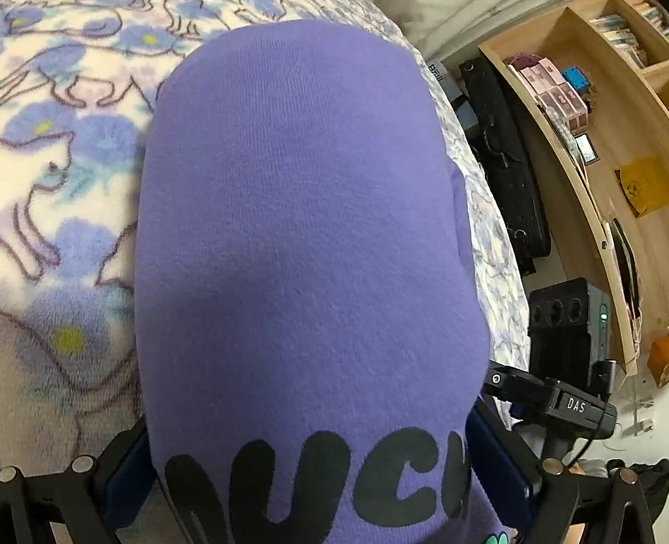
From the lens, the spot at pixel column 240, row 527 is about 5.5cm away.
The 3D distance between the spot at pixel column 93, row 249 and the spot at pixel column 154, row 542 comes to 12.3cm.
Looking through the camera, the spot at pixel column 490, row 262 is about 47.3cm away.
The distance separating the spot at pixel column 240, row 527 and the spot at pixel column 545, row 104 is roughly 128.8cm.
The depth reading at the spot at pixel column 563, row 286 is 20.5cm.
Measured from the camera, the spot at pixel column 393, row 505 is 5.8cm away.
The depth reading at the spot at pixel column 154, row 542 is 7.3cm.
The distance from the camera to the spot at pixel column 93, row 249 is 10.6cm.
